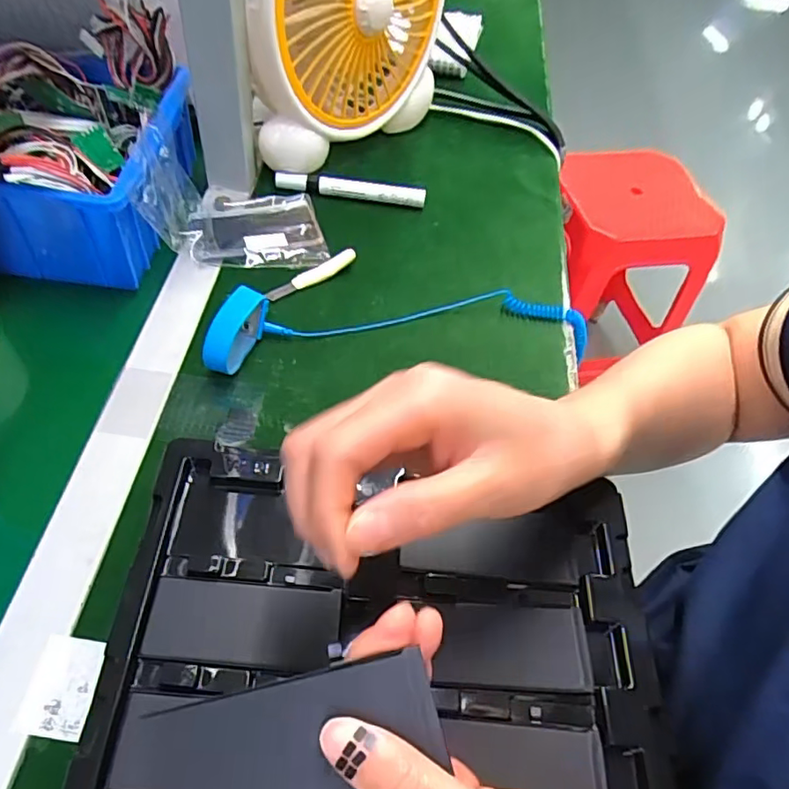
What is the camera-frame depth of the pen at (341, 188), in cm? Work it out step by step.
Opposite edges: (273, 179), (426, 199)
True size across the view ≈ 14.6 cm
Apparent size = √((426 - 273)² + (199 - 179)²) = 154 px
Focal length ≈ 560 px
Depth = focal length × true size / apparent size = 560 × 14.6 / 154 = 53.1 cm
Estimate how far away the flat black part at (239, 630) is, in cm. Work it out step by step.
Opposite edges: (148, 617), (337, 634)
True size across the view ≈ 9.9 cm
Apparent size = √((337 - 148)² + (634 - 617)²) = 190 px
Depth = focal length × true size / apparent size = 560 × 9.9 / 190 = 29.2 cm
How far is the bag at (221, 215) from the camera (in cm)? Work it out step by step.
Opposite edges: (143, 169), (330, 256)
True size across the view ≈ 17.1 cm
Apparent size = √((330 - 143)² + (256 - 169)²) = 206 px
Depth = focal length × true size / apparent size = 560 × 17.1 / 206 = 46.5 cm
